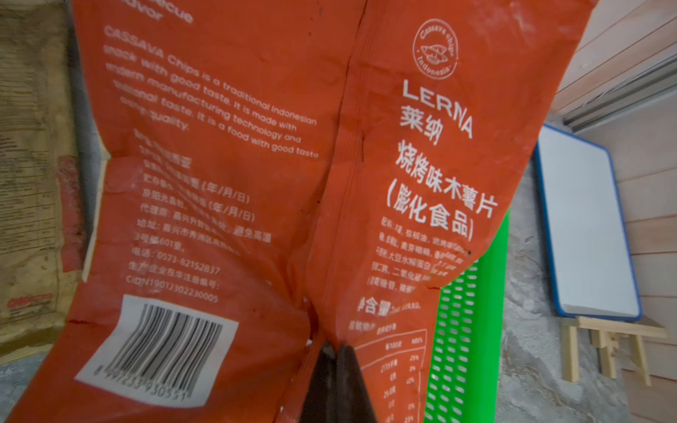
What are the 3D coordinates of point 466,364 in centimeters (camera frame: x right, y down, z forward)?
(10.1, 11.3, 19.7)

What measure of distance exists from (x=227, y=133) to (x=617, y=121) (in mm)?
686

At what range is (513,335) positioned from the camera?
328mm

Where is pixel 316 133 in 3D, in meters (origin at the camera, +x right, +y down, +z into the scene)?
(-0.009, -0.030, 0.102)

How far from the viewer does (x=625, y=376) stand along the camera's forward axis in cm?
38.2

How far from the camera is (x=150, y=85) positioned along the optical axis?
91 millimetres

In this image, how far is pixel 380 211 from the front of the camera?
0.09m

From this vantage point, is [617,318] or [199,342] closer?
[199,342]

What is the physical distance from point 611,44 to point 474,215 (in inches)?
19.02

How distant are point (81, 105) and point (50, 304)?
152 mm

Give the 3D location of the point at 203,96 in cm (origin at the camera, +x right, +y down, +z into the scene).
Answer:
(-5.1, -4.1, 9.5)

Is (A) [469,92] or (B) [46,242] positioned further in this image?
(B) [46,242]

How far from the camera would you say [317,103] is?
0.10 metres

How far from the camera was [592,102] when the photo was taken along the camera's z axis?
0.46 m

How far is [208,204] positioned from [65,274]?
0.17 m

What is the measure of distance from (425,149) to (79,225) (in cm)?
25.4

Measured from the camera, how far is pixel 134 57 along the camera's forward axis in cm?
8.8

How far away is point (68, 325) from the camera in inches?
3.84

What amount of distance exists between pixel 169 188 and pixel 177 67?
0.140 feet

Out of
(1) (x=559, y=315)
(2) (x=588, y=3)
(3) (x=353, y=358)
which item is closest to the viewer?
(3) (x=353, y=358)

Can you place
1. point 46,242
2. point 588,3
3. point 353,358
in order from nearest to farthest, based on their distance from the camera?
1. point 353,358
2. point 588,3
3. point 46,242

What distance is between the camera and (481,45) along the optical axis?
9.9 centimetres
